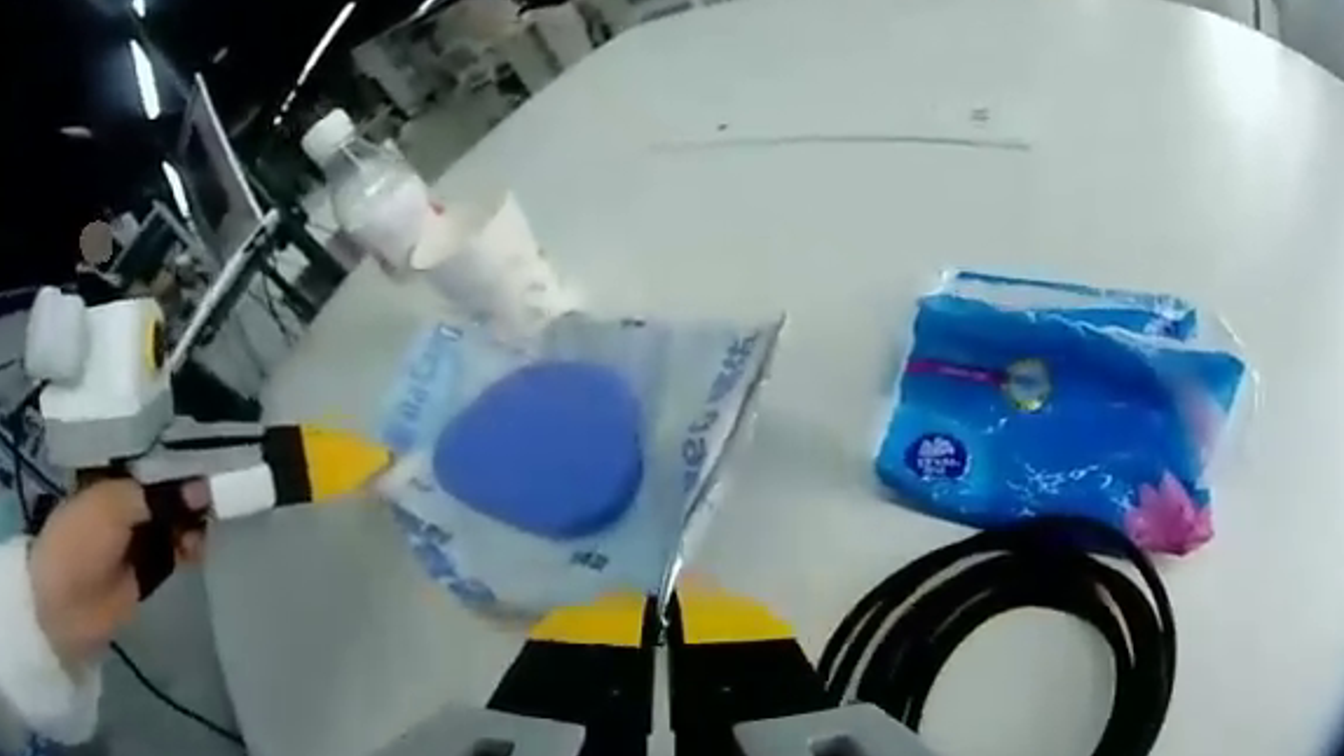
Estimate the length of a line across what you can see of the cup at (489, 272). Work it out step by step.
Actual span ≈ 5.6 cm
Opposite edges: (447, 299), (537, 243)
Span in pixels = √((537 − 447)² + (299 − 243)²) = 106 px
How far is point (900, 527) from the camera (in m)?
0.14
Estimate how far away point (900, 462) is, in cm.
14.6
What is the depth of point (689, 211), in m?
0.30
